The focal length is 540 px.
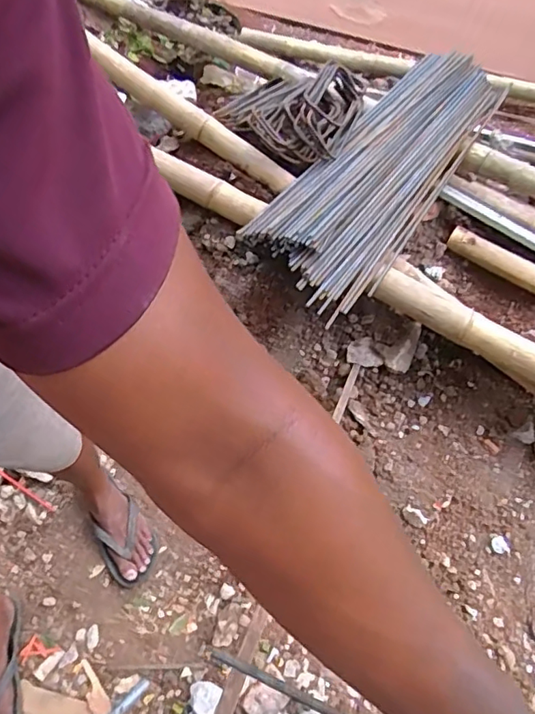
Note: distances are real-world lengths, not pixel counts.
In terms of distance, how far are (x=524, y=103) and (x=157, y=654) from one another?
205.5 centimetres

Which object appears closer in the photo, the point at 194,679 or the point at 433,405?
the point at 194,679

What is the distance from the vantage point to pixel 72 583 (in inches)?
43.58

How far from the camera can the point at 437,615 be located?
272 mm

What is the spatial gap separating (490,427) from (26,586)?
1.023m

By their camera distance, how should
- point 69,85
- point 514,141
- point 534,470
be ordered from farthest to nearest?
1. point 514,141
2. point 534,470
3. point 69,85

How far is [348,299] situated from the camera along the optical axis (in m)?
1.112

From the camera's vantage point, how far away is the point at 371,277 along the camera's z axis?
109.9 cm

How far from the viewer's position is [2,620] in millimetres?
984

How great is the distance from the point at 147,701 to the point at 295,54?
6.688 ft

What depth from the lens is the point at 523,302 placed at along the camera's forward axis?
4.089ft

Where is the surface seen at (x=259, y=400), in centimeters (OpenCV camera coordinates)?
(-0.3, 1.8, 22.0)

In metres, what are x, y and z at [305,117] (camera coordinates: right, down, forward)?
(0.082, -0.517, 1.174)

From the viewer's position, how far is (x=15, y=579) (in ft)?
3.593

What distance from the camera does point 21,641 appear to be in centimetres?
102.6

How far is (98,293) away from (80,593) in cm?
111.0

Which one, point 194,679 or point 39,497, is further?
point 39,497

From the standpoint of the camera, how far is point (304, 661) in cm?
101.3

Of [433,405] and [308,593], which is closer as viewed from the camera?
[308,593]

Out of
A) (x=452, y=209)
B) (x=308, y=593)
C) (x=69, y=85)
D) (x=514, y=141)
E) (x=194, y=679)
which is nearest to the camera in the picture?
(x=69, y=85)

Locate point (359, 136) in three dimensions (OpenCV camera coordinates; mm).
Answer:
(212, -505, 1243)

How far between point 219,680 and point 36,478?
0.560 metres

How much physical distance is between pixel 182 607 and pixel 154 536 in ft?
0.512
